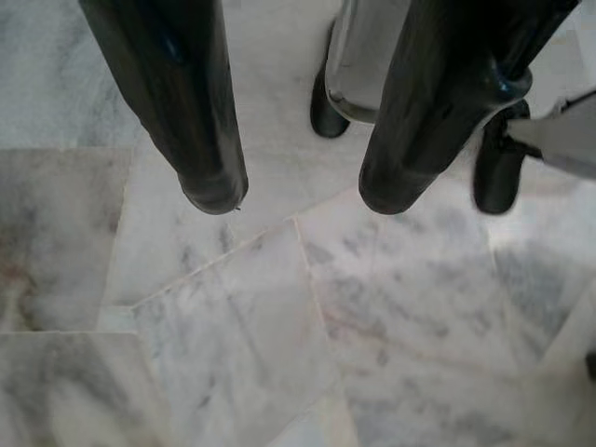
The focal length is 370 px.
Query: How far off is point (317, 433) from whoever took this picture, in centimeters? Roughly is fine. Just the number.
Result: 66
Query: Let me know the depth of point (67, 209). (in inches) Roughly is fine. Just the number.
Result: 24
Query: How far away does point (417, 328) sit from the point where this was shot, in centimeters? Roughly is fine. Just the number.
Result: 64
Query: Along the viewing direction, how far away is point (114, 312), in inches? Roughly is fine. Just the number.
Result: 25
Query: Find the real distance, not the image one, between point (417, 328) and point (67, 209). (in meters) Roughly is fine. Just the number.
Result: 0.64
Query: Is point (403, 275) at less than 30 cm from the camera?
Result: No.
